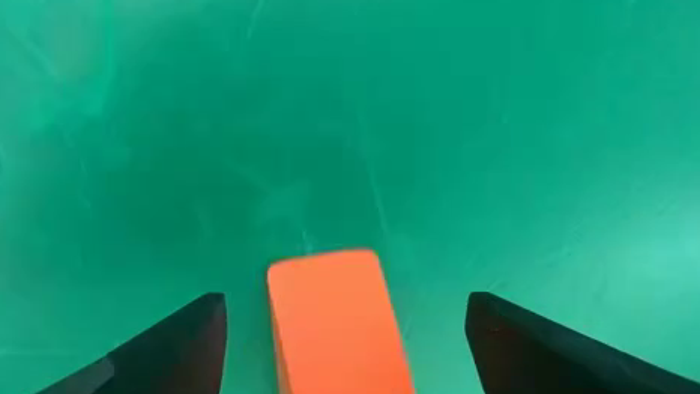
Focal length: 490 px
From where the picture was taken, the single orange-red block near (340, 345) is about 0.089 m away.
